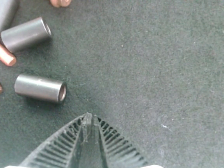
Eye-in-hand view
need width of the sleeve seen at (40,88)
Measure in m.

I'd estimate 0.018 m.

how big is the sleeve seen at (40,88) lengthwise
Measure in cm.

It measures roughly 3.9 cm.

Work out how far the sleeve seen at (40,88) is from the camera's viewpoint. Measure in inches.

Looks like 5.3 in.

